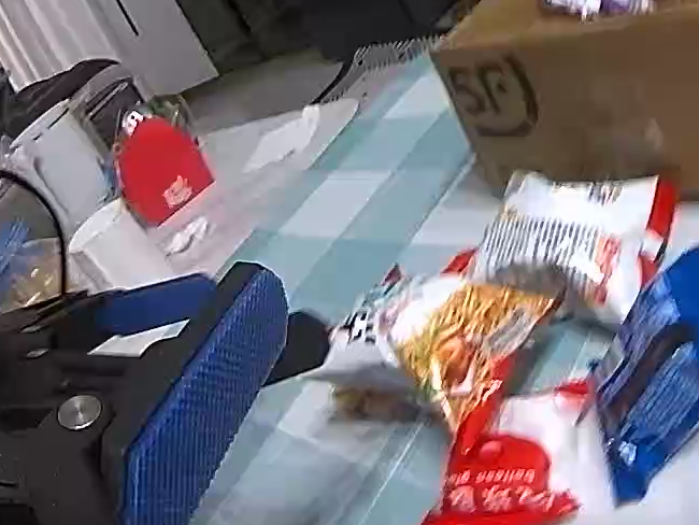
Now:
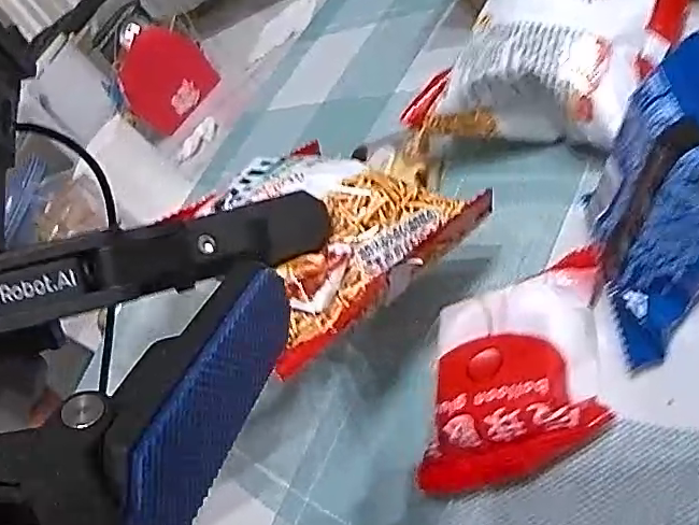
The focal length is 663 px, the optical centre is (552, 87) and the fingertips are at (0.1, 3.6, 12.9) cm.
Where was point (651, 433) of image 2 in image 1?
out of view
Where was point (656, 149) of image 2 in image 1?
[656, 341]
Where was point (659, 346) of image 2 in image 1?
[642, 487]
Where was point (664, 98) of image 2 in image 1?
[665, 300]
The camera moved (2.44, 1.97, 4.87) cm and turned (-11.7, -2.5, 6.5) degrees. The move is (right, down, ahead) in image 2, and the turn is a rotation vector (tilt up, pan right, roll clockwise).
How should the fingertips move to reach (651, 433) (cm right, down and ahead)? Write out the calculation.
Same point in image 1: out of view, so can't triangulate
Depth ≈ 16.1 cm
Right of the camera ≈ 2.7 cm
Down from the camera ≈ 9.4 cm
Offset = (right, down, depth) - fingertips = (2.7, 9.4, 16.1) - (0.1, 3.6, 12.9) = (2.6, 5.8, 3.2) cm
Between the fingers? no
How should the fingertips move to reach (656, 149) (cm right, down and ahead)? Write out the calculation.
Same point in image 1: (656, 341)
Lens distortion: too large to triangulate
Depth ≈ 16.6 cm
Right of the camera = (x - centre x) × depth / focal length = (656 - 552) × 16.6 / 663 = 2.6 cm
Down from the camera = (y - centre y) × depth / focal length = (149 - 87) × 16.6 / 663 = 1.6 cm
Offset = (right, down, depth) - fingertips = (2.6, 1.6, 16.6) - (0.1, 3.6, 12.9) = (2.5, -2.0, 3.7) cm
Between the fingers? no
